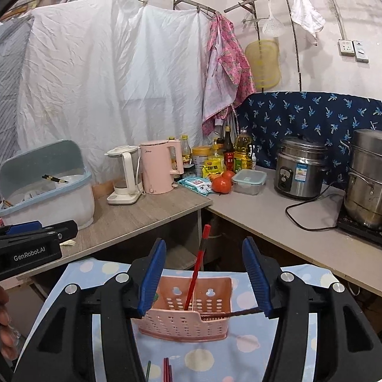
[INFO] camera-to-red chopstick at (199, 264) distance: 25.6 centimeters
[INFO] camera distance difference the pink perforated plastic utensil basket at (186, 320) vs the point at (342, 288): 17.1 centimeters
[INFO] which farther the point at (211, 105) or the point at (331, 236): the point at (211, 105)
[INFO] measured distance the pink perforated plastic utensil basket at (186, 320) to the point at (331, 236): 54.5 centimeters
